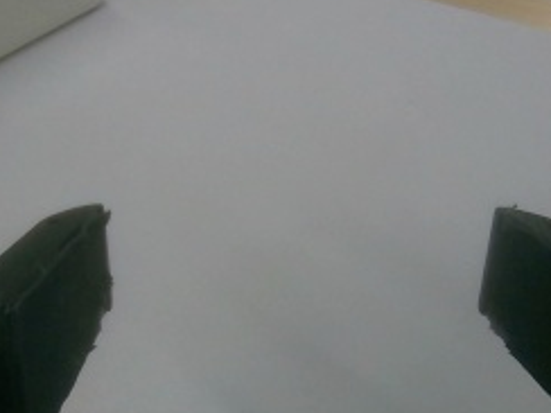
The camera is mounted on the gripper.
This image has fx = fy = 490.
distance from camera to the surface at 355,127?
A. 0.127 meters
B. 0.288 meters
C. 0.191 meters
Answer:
B. 0.288 meters
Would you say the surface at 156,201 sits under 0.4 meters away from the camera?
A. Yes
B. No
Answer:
A. Yes
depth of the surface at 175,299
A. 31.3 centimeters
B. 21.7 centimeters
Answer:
B. 21.7 centimeters
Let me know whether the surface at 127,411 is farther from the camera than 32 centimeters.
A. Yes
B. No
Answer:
B. No
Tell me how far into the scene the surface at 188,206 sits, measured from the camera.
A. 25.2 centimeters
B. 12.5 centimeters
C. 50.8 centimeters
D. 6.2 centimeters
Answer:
A. 25.2 centimeters
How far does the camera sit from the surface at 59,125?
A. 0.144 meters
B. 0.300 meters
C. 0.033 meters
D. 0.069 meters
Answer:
B. 0.300 meters
